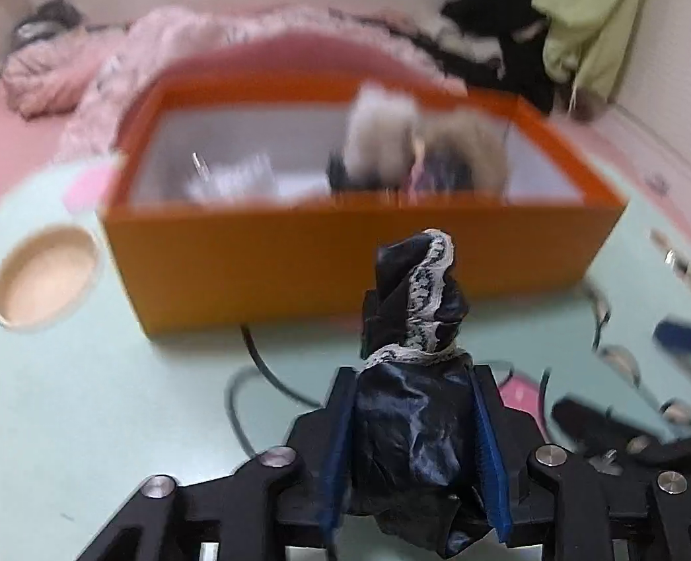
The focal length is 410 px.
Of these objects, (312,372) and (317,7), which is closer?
(312,372)

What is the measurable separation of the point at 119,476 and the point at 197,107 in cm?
20.9

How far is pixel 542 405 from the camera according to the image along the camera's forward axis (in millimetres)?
173

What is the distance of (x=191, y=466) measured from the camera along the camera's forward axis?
14.4cm

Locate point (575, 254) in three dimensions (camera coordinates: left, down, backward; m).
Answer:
(-0.129, -0.015, -0.206)

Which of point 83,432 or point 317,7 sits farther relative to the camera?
point 317,7

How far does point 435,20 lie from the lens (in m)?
1.22

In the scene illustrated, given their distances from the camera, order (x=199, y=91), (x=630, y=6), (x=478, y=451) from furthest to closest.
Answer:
1. (x=630, y=6)
2. (x=199, y=91)
3. (x=478, y=451)

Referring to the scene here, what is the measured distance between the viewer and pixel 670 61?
758mm

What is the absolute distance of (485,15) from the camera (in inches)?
44.61

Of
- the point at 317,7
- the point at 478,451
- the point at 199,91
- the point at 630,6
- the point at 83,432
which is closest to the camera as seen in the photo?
the point at 478,451

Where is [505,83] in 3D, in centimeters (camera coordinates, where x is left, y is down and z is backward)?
(-45.9, -59.5, -105.4)

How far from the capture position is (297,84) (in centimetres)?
23.5

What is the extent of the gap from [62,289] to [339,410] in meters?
0.20

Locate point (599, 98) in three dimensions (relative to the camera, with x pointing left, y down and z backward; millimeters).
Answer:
(-769, -579, -1005)

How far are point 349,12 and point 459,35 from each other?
15.15 inches

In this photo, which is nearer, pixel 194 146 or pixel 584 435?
pixel 584 435

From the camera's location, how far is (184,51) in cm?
55.9

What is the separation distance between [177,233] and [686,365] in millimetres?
301

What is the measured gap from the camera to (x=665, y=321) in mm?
208

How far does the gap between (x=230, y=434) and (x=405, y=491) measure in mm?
93

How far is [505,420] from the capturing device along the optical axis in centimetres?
8.7

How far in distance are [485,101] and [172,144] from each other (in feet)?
0.71
